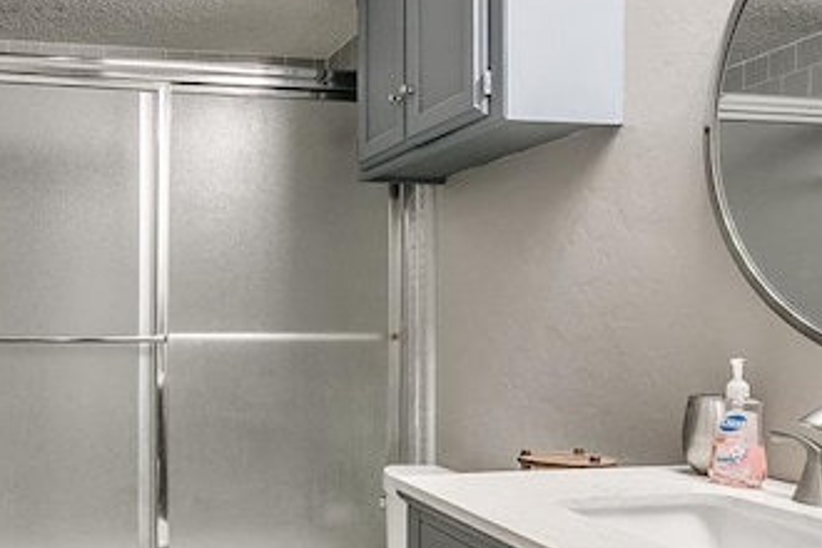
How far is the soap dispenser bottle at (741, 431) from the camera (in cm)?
145.5
